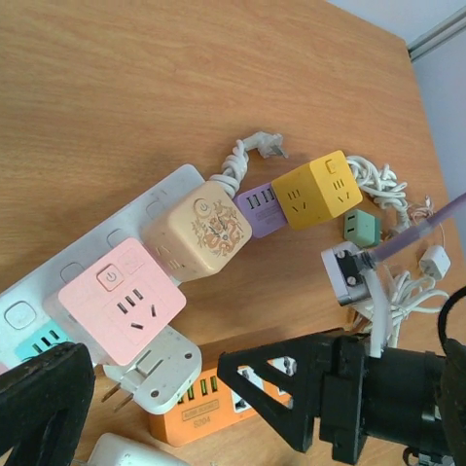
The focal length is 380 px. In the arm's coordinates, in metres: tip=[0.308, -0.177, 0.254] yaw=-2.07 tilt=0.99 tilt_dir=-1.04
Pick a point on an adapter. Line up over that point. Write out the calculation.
Adapter: at (115, 306)
Spot straight below the gripper: (59, 364)
Offset right in the image: about 0.008 m
Offset up in the image: about 0.032 m
Image right, in the arm's axes = (cos(yaw), sin(yaw)) = (cos(-2.07), sin(-2.07)) = (-0.479, -0.878)
Image up, in the arm's axes = (-sin(yaw), cos(yaw)) = (0.878, -0.479)
Move = offset right * image right + offset up * image up = 0.008 * (-0.479, -0.878) + 0.032 * (0.878, -0.479) = (0.024, -0.022) m
Goal = tip + move = (0.308, -0.177) + (0.024, -0.022) = (0.332, -0.199) m
Distance to move = sqrt(0.024^2 + (-0.022)^2) = 0.033 m
Lined up already (within 0.02 m)? 0.033 >= 0.02, so no
